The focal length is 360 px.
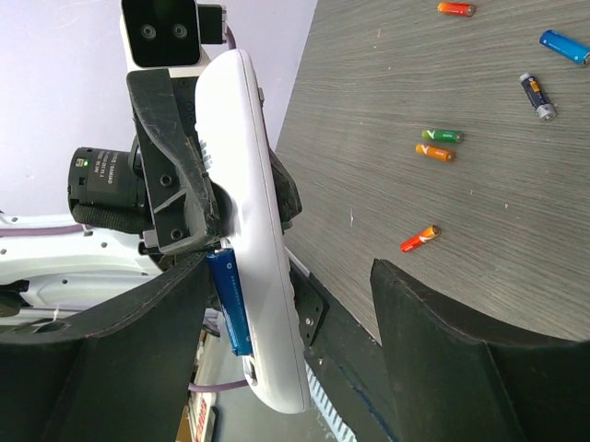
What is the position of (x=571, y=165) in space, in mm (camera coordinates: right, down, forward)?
(184, -37, 239)

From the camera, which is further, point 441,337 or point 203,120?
point 203,120

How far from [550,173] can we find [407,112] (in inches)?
6.82

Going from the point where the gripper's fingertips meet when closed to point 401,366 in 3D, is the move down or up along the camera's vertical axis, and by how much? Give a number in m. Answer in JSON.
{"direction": "down", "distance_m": 0.026}

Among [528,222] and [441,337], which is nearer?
[441,337]

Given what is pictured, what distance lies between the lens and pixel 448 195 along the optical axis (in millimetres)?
324

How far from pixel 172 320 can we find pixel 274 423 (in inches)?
19.79

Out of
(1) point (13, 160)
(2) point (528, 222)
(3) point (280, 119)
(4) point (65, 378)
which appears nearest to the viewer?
(4) point (65, 378)

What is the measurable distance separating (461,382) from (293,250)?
19.85 inches

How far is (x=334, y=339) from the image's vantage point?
1.429 feet

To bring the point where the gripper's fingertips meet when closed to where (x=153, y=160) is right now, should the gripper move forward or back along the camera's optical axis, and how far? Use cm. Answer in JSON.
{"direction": "forward", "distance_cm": 4.3}

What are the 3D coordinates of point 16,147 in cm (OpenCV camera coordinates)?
(-46.5, -12.1, 59.3)

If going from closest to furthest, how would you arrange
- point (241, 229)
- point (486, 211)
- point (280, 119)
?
1. point (241, 229)
2. point (486, 211)
3. point (280, 119)

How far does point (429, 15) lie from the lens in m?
0.385

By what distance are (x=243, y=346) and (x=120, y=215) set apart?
0.575 feet

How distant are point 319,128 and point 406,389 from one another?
500 millimetres

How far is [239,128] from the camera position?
0.415ft

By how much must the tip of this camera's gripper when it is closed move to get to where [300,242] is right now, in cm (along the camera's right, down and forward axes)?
(0.8, 1.6, 40.8)

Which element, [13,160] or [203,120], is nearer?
[203,120]

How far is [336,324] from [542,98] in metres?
0.308

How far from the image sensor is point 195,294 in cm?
13.0

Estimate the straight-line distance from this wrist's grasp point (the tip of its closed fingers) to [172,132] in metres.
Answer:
0.086

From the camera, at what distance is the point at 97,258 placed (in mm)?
333

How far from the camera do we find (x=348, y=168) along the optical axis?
47.4 cm

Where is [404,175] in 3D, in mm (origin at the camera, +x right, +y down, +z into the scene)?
(113, -48, 378)

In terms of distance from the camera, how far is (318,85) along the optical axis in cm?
59.3

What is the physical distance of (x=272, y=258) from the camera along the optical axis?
5.11 inches
